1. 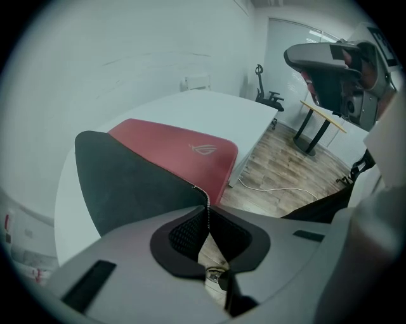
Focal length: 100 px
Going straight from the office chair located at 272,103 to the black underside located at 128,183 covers 90.1 inches.
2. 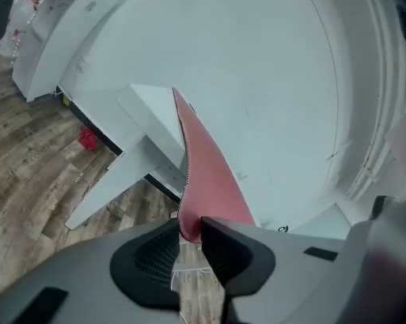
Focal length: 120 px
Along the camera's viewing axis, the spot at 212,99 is 29.5 inches out.
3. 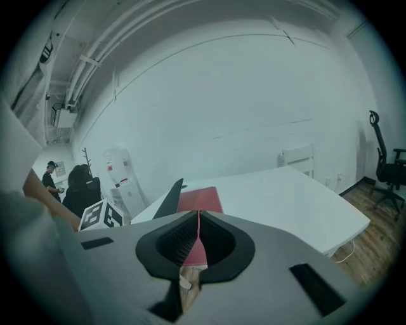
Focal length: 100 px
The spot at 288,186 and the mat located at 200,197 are 17.6 inches apart.
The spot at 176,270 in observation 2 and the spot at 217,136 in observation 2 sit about 47.5 inches from each other.
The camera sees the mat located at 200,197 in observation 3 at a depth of 19.7 inches.
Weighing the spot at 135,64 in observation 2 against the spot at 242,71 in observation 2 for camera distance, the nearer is the spot at 135,64 in observation 2.
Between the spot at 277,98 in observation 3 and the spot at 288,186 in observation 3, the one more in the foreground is the spot at 288,186 in observation 3.
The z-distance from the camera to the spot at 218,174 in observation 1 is 5.6 inches.
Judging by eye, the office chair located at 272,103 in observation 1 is 58.1 inches from the camera.
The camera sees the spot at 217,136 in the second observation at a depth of 36.1 inches.
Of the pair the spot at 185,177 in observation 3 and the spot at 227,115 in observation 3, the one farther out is the spot at 185,177 in observation 3.
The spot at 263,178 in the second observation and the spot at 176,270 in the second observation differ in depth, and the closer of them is the spot at 176,270 in the second observation.
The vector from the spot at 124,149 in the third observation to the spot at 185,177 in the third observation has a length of 36.8 inches.
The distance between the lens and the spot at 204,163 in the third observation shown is 34.4 inches.
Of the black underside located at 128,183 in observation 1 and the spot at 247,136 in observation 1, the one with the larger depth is the spot at 247,136 in observation 1.
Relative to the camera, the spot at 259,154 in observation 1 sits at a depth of 48.2 inches.
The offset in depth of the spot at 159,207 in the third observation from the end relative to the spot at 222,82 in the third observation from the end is -38.2 inches.
